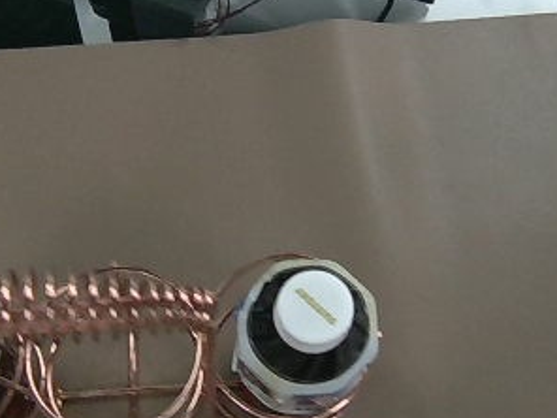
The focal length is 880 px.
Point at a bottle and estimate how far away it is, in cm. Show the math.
Pixel: (305, 349)
Endpoints: (238, 337), (377, 337)
Size in the image = 377 - 238 = 139 px
Real size ≈ 5.9 cm
Depth = focal length · real size / size in the image = 880 · 5.9 / 139 = 37.4 cm
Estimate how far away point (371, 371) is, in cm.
55.2
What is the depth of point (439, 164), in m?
0.613
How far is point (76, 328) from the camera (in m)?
0.257
